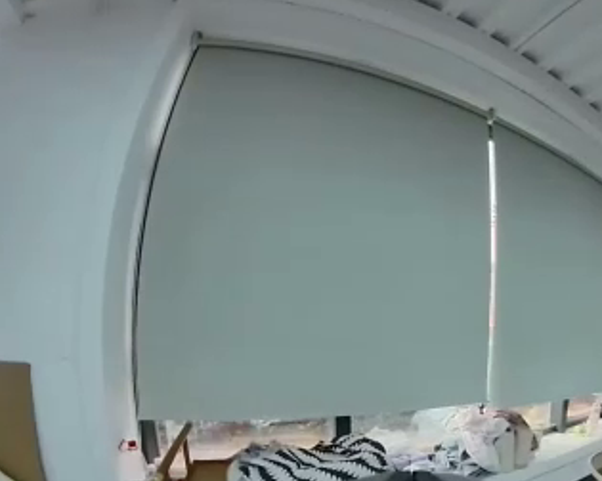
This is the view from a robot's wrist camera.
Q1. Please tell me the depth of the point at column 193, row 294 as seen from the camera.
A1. around 124.6 cm

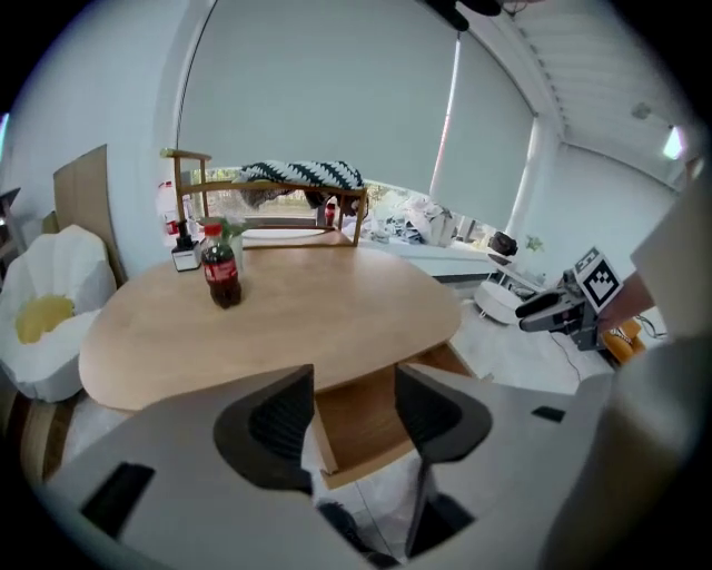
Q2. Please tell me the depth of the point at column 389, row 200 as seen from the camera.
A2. around 148.2 cm

